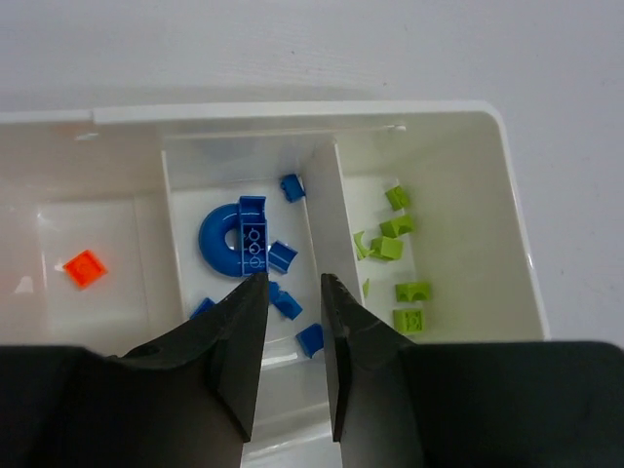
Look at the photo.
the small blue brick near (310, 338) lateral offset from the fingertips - 0.003m right
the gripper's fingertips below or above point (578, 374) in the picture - above
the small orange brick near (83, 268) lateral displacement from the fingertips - 0.124m left
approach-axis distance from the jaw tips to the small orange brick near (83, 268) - 0.040m
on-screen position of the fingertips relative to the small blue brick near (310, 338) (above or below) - above
